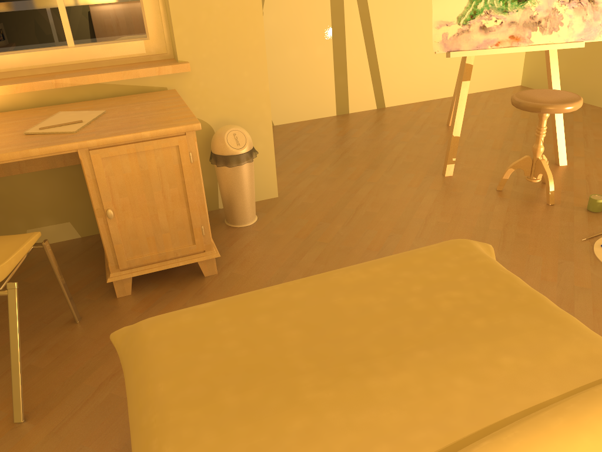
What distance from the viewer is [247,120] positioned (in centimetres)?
287

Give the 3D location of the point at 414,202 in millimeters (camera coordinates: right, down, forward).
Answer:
(644, -136, 2969)

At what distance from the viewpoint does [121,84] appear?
8.41ft

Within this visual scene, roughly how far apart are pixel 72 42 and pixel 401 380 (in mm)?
2270

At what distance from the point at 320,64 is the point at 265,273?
253 cm

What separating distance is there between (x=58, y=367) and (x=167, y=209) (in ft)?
2.40

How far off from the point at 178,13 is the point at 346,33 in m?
2.12

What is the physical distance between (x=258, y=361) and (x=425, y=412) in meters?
0.41

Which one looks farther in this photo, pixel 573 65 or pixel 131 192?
pixel 573 65

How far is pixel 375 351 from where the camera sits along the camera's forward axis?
1.28 metres

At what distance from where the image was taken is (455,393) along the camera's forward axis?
1.14 metres

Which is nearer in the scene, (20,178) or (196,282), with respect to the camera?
(196,282)

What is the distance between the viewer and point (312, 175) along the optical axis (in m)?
3.41

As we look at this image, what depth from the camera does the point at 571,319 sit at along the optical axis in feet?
4.40

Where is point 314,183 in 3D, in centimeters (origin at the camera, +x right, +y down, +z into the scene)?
(8, -27, 329)

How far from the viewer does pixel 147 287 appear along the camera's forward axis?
7.71 feet

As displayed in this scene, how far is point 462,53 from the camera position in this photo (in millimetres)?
2988

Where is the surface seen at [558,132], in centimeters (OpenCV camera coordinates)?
(161, -58, 325)

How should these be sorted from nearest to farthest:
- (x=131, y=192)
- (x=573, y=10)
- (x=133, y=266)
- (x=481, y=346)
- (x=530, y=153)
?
(x=481, y=346)
(x=131, y=192)
(x=133, y=266)
(x=573, y=10)
(x=530, y=153)

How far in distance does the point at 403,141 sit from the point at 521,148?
0.82m

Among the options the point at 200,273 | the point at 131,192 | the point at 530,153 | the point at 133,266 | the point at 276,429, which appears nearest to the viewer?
the point at 276,429

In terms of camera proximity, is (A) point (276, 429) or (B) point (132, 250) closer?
(A) point (276, 429)

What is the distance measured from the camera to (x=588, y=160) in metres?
3.37
